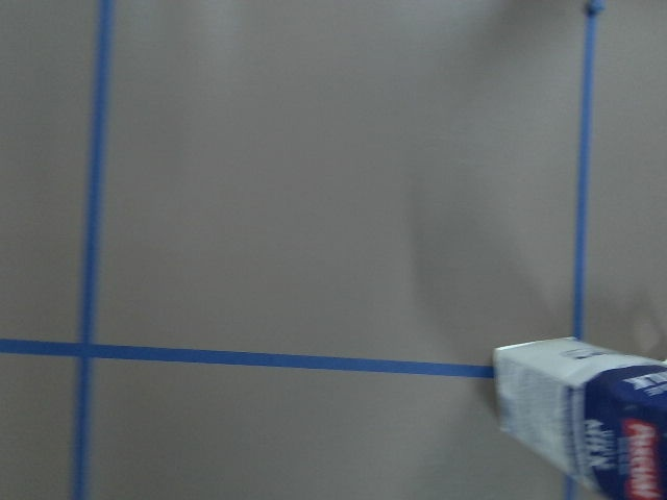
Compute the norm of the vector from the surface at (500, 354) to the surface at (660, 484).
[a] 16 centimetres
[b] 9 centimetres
a
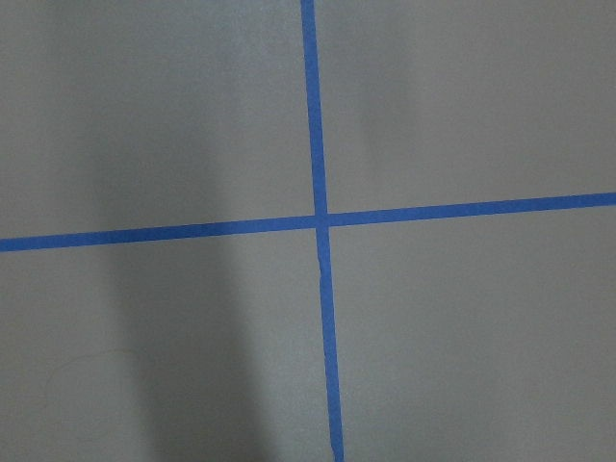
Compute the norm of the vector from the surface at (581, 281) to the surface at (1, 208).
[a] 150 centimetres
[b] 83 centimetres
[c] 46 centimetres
c
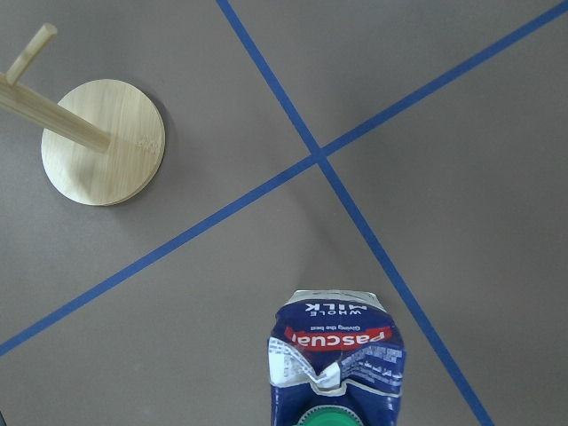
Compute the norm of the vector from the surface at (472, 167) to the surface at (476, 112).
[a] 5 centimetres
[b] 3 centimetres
a
